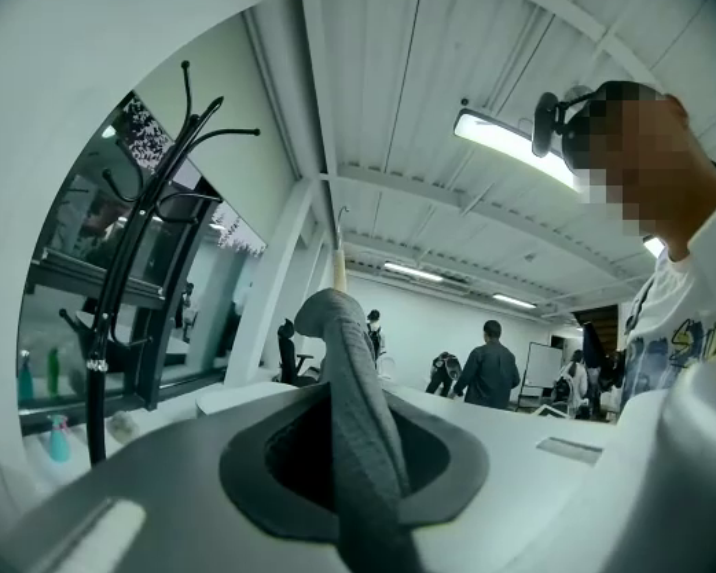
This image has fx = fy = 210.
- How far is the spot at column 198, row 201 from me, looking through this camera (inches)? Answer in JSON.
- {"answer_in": 36.9}
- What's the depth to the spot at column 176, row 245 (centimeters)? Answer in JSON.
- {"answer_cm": 86.8}
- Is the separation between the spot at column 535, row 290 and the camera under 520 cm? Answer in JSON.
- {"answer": true}
